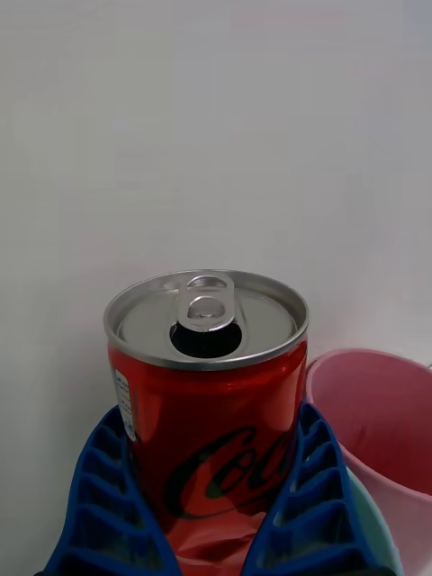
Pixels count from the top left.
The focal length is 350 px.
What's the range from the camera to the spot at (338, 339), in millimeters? 361 millimeters.
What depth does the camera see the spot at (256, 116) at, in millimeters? Roughly 185 millimeters.
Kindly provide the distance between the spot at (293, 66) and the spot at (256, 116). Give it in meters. 0.035 meters
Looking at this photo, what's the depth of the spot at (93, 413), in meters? 0.200 meters, roughly.
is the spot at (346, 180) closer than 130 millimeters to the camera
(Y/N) N.
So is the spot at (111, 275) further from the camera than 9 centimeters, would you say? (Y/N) Y.
